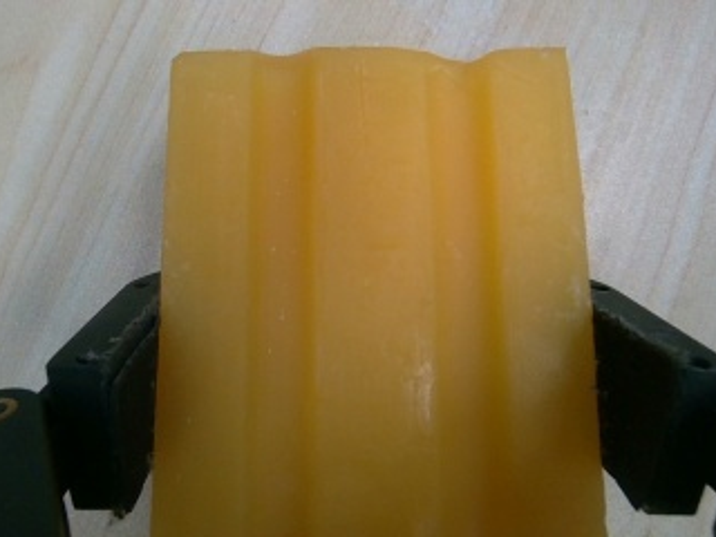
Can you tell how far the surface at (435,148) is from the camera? Around 3.4 inches.
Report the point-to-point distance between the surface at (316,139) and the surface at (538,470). Around 2.4 inches.
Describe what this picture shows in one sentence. A ridged, translucent yellow-orange bar sits between two black gripper fingers above a pale wood-grain surface.
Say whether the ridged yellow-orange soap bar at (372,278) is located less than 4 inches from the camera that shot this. Yep.
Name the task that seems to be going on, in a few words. Gripping a yellow-orange bar
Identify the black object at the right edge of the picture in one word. Gripper
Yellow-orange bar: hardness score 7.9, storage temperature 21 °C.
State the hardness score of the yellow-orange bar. 7.9
